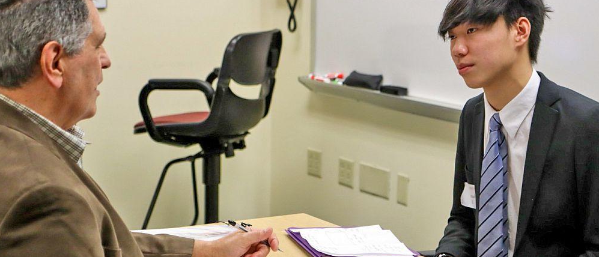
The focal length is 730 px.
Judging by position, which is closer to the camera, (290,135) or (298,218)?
(298,218)

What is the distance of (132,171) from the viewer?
12.2ft

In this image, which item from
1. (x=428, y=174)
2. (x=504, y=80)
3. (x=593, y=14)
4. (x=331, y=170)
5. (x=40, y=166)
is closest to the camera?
(x=40, y=166)

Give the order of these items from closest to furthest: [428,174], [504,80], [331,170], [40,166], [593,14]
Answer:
[40,166] → [504,80] → [593,14] → [428,174] → [331,170]

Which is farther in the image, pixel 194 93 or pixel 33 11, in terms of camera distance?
pixel 194 93

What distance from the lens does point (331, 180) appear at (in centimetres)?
368

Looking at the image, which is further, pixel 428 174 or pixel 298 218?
pixel 428 174

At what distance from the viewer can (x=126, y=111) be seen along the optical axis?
3.65 meters

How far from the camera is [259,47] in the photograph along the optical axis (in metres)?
3.09

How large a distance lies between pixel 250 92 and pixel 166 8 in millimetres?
683

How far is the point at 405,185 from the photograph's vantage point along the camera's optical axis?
3.22 metres

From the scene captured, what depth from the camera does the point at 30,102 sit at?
1.08 meters

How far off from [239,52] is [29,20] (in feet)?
6.34

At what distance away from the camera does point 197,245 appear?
59.8 inches

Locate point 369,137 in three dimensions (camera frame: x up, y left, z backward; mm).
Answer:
(-41, -327, -3402)

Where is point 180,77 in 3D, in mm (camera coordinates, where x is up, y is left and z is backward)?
(265, 614, -3774)

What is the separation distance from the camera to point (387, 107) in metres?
3.23

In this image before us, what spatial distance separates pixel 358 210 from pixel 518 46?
1903 millimetres

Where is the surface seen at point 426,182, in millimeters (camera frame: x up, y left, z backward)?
(-231, -544, -3109)

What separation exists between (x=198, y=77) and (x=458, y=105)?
59.9 inches

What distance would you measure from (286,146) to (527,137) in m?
2.35

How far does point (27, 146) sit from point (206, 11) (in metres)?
2.86

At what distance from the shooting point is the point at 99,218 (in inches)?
41.6
